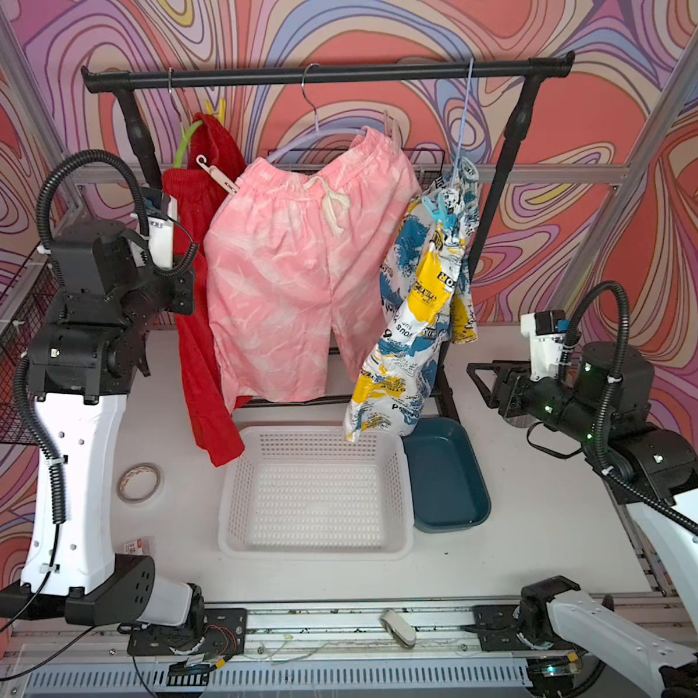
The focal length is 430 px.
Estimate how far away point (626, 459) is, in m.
0.438
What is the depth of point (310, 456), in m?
0.931
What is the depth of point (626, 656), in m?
0.512
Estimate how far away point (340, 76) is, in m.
0.575
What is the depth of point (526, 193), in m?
0.976
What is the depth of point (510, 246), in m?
1.080
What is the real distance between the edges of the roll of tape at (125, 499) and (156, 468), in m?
0.088
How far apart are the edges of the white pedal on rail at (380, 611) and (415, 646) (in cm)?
7.7
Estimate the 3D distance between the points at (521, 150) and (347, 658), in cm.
88.1
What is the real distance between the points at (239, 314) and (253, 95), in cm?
44.8
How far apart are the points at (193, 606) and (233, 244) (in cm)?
55.5
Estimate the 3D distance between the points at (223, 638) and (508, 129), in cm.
94.9
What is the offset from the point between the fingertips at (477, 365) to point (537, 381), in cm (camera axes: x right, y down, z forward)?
4.3, 2.1, -9.9
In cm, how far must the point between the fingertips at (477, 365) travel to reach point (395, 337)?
14.7
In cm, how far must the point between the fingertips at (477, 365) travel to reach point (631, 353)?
21.9
